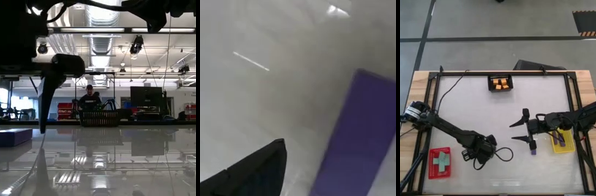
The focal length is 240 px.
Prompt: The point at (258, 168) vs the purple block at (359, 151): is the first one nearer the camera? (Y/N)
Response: Y

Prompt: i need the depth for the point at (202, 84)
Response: 0.129 m

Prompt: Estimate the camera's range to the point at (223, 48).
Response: 0.123 m

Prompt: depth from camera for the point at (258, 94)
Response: 0.122 m

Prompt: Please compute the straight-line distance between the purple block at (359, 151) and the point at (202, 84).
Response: 0.086 m

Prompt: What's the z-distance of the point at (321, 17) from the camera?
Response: 0.108 m

